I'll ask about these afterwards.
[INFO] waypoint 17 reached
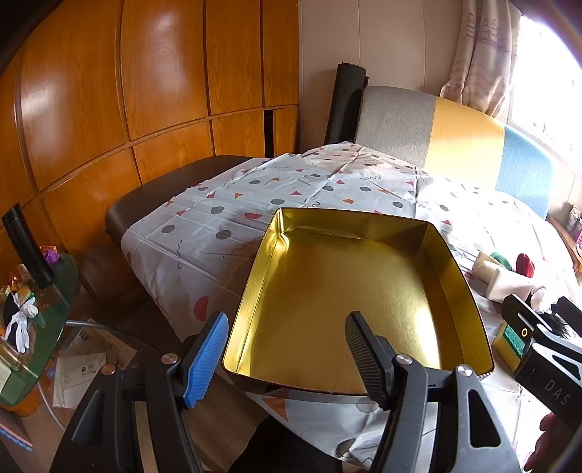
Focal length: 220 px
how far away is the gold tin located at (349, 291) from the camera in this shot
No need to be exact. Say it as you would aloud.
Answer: Twenty-nine centimetres
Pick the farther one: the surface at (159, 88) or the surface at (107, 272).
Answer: The surface at (107, 272)
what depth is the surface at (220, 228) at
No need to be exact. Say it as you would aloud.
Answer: Forty-one centimetres
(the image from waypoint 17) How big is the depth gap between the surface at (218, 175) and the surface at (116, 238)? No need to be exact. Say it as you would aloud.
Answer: Seventeen centimetres
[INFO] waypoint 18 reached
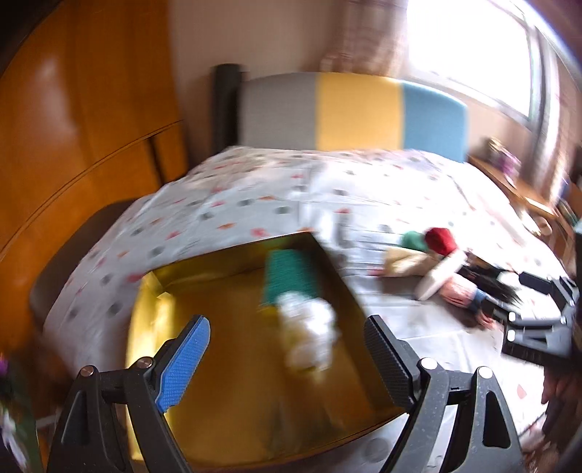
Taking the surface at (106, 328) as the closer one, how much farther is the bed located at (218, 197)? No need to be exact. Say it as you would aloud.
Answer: Twenty-seven centimetres
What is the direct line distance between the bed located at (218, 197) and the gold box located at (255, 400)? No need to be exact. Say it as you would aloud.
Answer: Forty-eight centimetres
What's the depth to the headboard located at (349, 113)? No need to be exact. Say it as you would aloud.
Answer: Eighty-one centimetres
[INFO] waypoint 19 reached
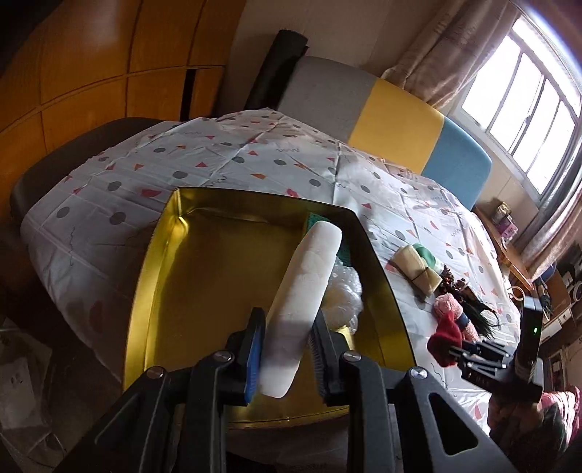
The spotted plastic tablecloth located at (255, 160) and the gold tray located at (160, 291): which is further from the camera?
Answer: The spotted plastic tablecloth
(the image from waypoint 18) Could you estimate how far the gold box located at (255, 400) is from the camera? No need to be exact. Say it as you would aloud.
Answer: Twenty-one centimetres
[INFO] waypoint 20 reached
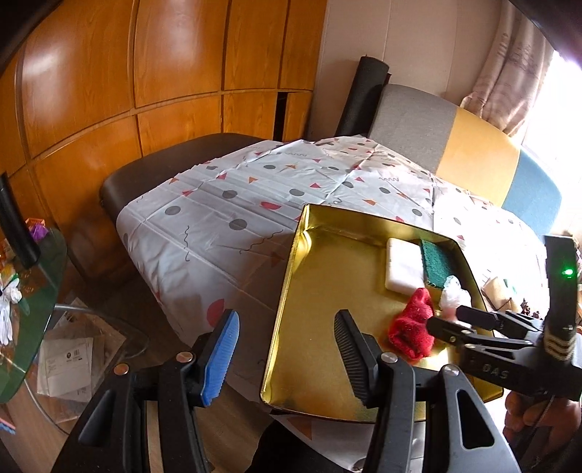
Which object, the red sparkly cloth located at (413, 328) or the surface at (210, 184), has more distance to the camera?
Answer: The surface at (210, 184)
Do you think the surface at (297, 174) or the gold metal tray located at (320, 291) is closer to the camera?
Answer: The gold metal tray located at (320, 291)
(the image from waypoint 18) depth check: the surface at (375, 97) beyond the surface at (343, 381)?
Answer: Yes
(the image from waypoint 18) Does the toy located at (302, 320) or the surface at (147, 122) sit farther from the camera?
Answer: The surface at (147, 122)
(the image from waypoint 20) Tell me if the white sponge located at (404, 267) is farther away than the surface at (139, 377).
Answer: Yes
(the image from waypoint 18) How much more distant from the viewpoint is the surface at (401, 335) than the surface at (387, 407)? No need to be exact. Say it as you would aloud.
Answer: Seven centimetres
